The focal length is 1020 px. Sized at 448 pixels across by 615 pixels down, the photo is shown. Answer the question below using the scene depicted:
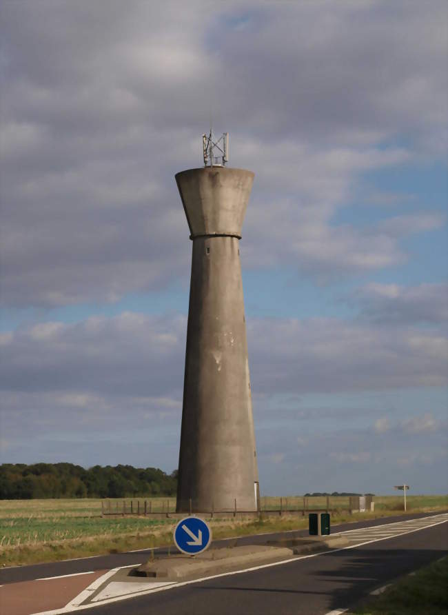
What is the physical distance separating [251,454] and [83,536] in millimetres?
18875

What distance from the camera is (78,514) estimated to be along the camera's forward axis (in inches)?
2926

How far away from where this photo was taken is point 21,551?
108 ft

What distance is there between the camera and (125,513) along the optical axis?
230 feet

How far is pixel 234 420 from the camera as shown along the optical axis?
191ft

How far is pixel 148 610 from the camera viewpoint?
16.9 meters

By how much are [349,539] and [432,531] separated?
7.02 metres

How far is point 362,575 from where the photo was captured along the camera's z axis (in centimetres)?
2391

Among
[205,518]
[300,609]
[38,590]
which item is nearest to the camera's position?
[300,609]

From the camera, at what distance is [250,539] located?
3975cm

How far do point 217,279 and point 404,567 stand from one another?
113ft

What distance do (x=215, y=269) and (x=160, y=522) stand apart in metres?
14.9

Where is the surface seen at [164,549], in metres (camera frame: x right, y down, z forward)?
(-2.10, 8.52, 35.84)

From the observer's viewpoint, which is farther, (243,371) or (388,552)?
(243,371)

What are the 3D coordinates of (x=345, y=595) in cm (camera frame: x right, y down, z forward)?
(237, 561, 1980)

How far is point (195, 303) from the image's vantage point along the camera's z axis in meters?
59.5

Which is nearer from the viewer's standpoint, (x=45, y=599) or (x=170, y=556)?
(x=45, y=599)

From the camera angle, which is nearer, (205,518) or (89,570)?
(89,570)

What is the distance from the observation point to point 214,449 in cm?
5769

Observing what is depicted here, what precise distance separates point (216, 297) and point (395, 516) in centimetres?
2298

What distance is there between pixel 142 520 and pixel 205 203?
19583 millimetres

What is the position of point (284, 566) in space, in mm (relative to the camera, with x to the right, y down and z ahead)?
(1565, 6640, 26062)

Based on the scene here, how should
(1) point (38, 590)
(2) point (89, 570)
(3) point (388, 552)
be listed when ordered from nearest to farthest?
1. (1) point (38, 590)
2. (2) point (89, 570)
3. (3) point (388, 552)
